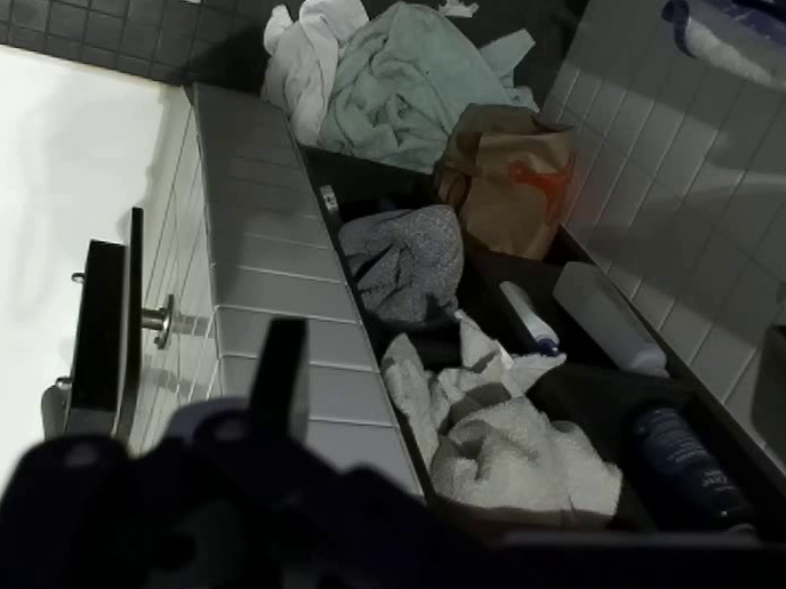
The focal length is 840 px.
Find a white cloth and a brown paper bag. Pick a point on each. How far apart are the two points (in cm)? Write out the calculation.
White cloth: pixel (303, 42), depth: about 131.6 cm
Brown paper bag: pixel (505, 166), depth: about 121.6 cm
Difference across the image: about 36.7 cm
Depth difference = 131.6 - 121.6 = 10.0 cm
Distance = sqrt(difference across the image^2 + depth difference^2) = sqrt(36.7^2 + 10.0^2) = 38.0 cm
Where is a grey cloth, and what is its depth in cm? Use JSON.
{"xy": [404, 242], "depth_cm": 104.3}
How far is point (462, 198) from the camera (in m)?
1.297
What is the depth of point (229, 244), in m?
0.867
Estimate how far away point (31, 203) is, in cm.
143.1
